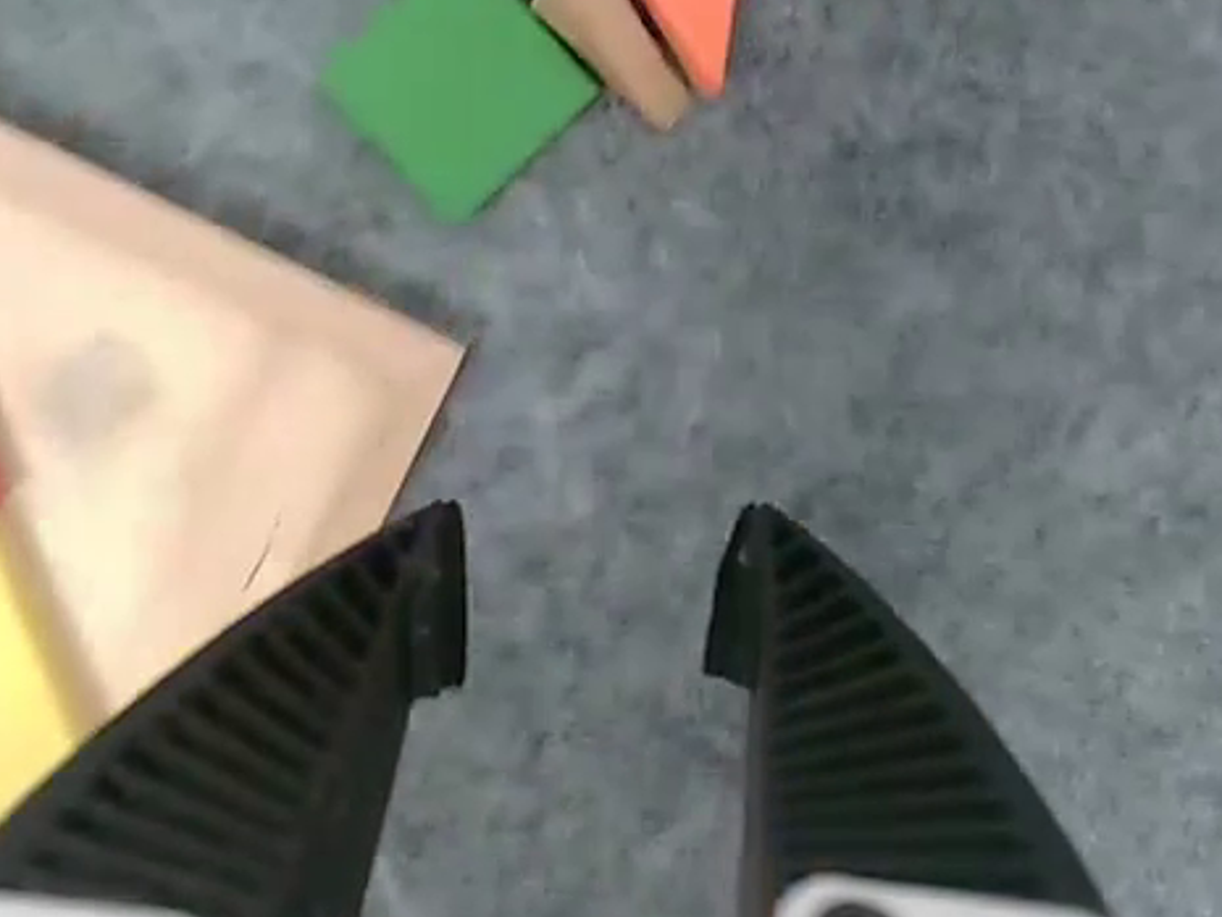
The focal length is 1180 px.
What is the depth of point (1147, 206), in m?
0.244
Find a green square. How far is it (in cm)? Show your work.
Pixel: (458, 82)
Edge pixels: (386, 6), (528, 161)
Size in pixels = √((528 − 386)² + (161 − 6)²) = 210 px
Real size ≈ 3.6 cm
Distance from the camera = focal length × real size / size in pixels = 1180 × 3.6 / 210 = 20.2 cm
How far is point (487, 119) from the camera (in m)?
0.209
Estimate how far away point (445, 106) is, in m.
0.208
